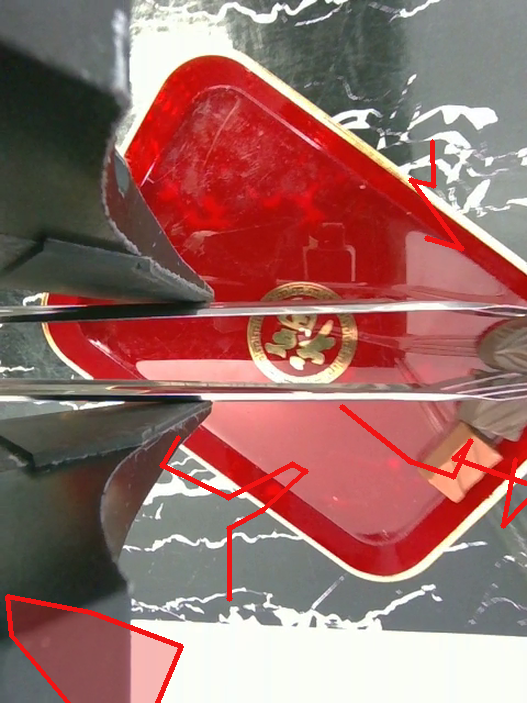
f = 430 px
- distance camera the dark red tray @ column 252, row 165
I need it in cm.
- about 20.6 centimetres
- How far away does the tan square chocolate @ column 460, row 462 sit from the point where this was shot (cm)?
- about 20.5 centimetres
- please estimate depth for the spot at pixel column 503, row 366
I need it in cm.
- about 19.9 centimetres
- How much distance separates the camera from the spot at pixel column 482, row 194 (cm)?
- about 19.4 centimetres
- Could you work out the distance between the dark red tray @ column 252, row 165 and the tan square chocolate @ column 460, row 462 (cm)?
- about 17.4 centimetres
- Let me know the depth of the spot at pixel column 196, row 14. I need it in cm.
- about 19.7 centimetres
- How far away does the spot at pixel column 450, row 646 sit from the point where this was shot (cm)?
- about 24.8 centimetres
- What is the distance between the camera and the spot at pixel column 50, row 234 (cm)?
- about 6.3 centimetres
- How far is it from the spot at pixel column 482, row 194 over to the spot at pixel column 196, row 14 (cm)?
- about 15.6 centimetres
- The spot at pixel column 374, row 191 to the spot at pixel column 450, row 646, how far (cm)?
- about 25.8 centimetres
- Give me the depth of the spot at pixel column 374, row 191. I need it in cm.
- about 19.9 centimetres
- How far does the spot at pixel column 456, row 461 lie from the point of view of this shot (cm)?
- about 20.6 centimetres
